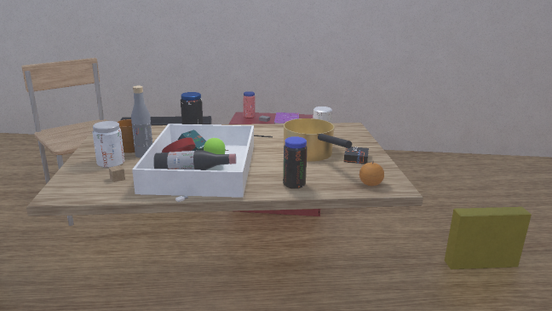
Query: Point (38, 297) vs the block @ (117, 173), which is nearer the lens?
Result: the block @ (117, 173)
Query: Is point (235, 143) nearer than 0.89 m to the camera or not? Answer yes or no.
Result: no
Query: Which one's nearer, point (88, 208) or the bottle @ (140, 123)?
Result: point (88, 208)
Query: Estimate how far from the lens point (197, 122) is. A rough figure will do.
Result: approximately 1.7 m
